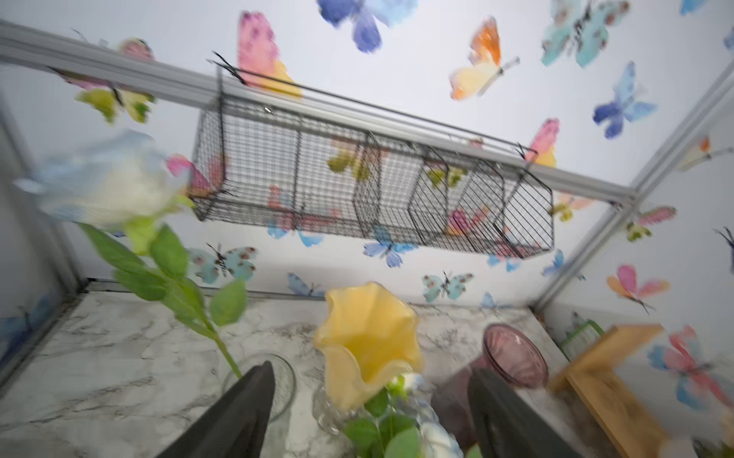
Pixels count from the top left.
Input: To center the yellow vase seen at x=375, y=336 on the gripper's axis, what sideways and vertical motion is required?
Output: right by 0.008 m and down by 0.210 m
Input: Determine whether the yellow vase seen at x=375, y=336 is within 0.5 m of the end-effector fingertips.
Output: yes
